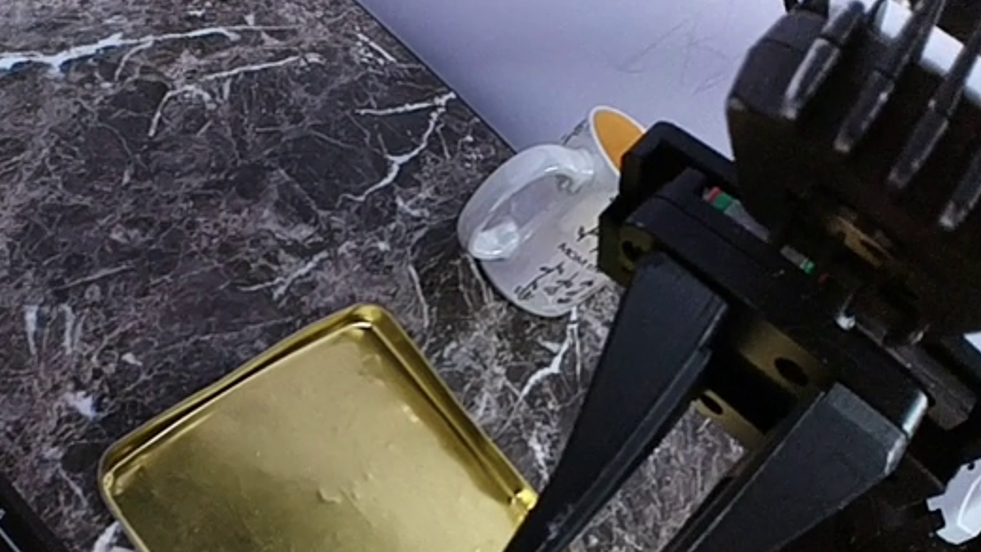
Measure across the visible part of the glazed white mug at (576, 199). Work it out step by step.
Real size ≈ 13.6 cm
Edges: (492, 284), (643, 133)
Size in pixels = √((643 - 492)² + (284 - 133)²) = 214 px
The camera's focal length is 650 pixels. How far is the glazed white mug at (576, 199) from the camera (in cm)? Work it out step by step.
Distance from the camera = focal length · real size / size in pixels = 650 · 13.6 / 214 = 41.3 cm
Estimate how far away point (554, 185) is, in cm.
35.6
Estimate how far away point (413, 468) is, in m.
0.309
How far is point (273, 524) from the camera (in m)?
0.252
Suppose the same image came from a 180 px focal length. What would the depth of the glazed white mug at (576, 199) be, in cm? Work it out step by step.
Distance from the camera = focal length · real size / size in pixels = 180 · 13.6 / 214 = 11.4 cm
